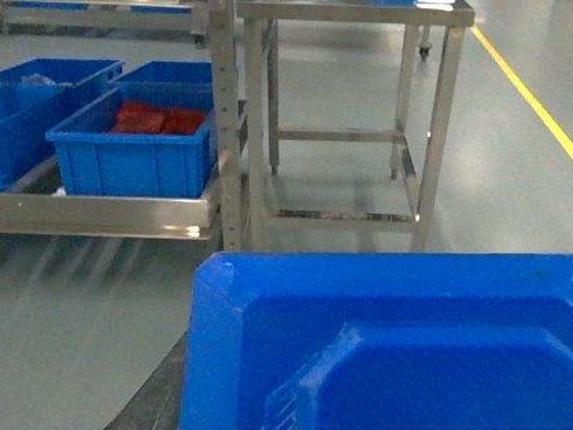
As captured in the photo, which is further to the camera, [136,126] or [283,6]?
[136,126]

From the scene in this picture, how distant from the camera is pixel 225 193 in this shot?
1.437 meters

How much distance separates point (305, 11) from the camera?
1.229 meters

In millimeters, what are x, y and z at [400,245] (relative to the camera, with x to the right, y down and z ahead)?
(371, 100, 1783)

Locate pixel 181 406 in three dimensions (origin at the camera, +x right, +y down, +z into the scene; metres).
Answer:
(-0.012, 0.023, 0.068)

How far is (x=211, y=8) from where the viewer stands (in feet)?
3.831

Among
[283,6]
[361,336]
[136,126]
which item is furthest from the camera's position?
[136,126]

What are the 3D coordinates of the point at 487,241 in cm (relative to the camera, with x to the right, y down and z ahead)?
(66.5, 8.9, 180.5)

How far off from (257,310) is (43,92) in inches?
71.12

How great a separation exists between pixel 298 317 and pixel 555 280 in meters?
0.031

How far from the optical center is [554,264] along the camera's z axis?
0.068 metres

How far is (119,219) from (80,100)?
610 mm

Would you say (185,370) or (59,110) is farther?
(59,110)

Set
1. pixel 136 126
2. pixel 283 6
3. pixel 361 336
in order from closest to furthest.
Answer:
pixel 361 336 < pixel 283 6 < pixel 136 126

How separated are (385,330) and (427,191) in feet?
4.834

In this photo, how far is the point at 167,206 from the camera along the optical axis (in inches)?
51.90

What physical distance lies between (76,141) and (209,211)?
0.337 m

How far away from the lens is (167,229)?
1.348 meters

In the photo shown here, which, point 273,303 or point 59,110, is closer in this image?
point 273,303

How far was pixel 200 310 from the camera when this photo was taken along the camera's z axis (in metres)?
0.068

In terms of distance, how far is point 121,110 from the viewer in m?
1.653

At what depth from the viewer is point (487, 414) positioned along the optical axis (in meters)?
0.061

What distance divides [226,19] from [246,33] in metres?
0.095
